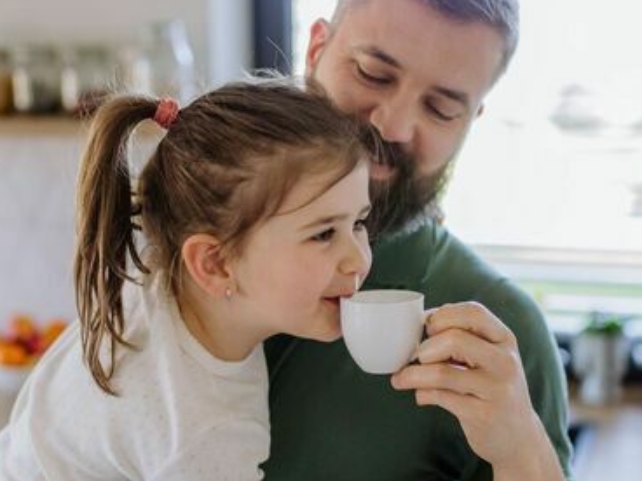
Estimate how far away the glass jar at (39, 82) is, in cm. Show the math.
Opposite edges: (36, 43), (36, 113)
True size: about 17.7 cm
Apparent size = 113 - 43 = 70 px
Focal length: about 1010 px
Distance = focal length * true size / apparent size = 1010 * 17.7 / 70 = 255.4 cm
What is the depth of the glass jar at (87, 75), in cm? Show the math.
Opposite edges: (87, 43), (87, 114)
True size: about 17.5 cm
Apparent size = 114 - 43 = 71 px
Distance = focal length * true size / apparent size = 1010 * 17.5 / 71 = 248.9 cm
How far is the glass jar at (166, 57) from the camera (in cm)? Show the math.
Opposite edges: (169, 20), (169, 98)
True size: about 18.3 cm
Apparent size = 98 - 20 = 78 px
Distance = focal length * true size / apparent size = 1010 * 18.3 / 78 = 237.0 cm
